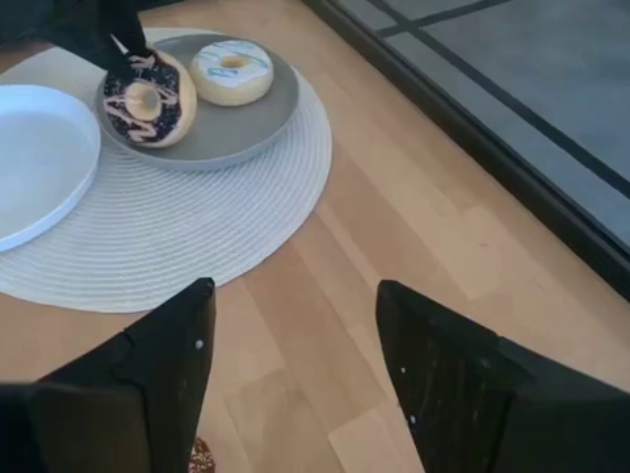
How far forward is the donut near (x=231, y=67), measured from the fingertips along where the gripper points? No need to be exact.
14 in
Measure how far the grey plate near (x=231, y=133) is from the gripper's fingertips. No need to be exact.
12 in
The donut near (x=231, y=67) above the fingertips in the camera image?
yes
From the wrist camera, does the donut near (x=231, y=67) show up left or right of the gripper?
left
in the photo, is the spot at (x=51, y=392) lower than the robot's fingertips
yes
